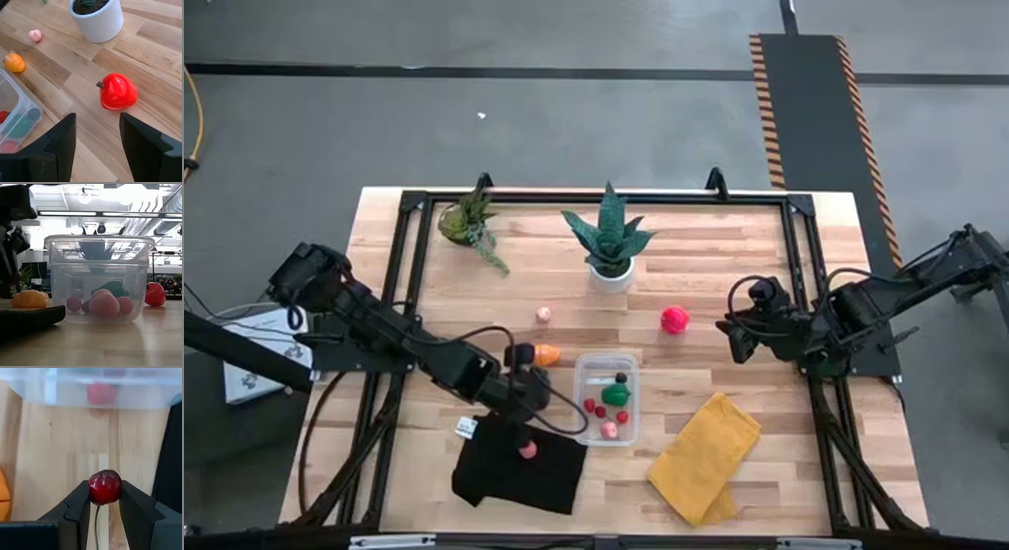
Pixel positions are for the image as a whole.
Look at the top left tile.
Right or left: which way to slide the gripper toward the red pepper at (118, 91)?
=> Right
Would the hand remain short of the red pepper at (118, 91) following a 20 centimetres forward move along its axis?
=> No
